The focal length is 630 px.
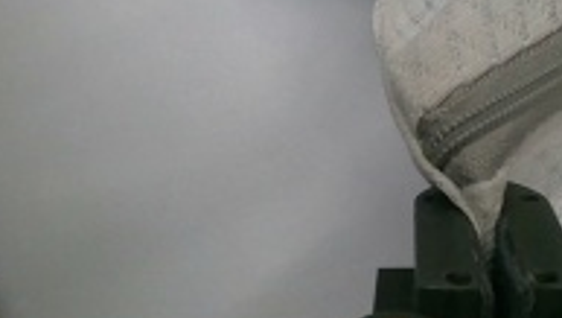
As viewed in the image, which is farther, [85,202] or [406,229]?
[85,202]

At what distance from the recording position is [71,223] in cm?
14.8

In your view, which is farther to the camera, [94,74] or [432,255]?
[94,74]

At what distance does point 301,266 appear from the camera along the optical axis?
13.1cm

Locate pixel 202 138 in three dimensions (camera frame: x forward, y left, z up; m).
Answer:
(0.156, 0.017, 0.005)

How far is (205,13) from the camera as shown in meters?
0.180

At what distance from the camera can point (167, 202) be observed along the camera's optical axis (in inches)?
5.78

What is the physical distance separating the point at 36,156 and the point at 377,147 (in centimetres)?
8.0

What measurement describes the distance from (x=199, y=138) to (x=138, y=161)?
0.015 metres

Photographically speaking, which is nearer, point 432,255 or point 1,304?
point 432,255

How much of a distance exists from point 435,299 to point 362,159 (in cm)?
7.2

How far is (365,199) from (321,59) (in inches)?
1.71

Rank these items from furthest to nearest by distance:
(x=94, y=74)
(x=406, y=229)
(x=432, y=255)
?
(x=94, y=74)
(x=406, y=229)
(x=432, y=255)

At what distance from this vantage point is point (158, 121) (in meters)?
0.161

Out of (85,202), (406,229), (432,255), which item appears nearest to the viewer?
(432,255)

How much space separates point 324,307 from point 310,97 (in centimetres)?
5.5

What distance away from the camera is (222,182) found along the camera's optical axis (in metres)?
0.147

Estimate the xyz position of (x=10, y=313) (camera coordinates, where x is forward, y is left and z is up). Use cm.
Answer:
(13.8, 5.3, -3.1)

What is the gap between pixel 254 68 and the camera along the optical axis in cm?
16.5

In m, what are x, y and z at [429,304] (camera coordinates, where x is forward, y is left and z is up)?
(0.074, -0.018, -0.018)

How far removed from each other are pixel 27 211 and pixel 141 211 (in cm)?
2.6

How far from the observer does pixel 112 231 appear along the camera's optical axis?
0.145 metres

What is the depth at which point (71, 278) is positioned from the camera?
14.0 cm
